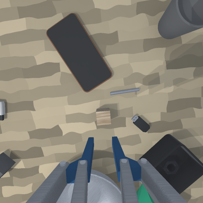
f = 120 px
The z-distance from the camera to the plug at column 140, row 123 is 26.8 centimeters.
The cup at column 190, row 11 has a depth from the camera of 21.5 centimeters.
Out of the tray at column 182, row 158 and the cube at column 103, row 116, closest to the camera is the cube.
The distance from the camera to the point at column 149, row 17 is 24.3 centimeters.
Along the camera's viewing axis, the bowl at column 95, row 192 is 30.2 centimeters out.
As the crow flies, the cube at column 103, row 116 to the phone at column 79, row 52 is 13.9 centimeters.
The phone at column 79, row 52 has a depth from the camera of 24.8 centimeters.
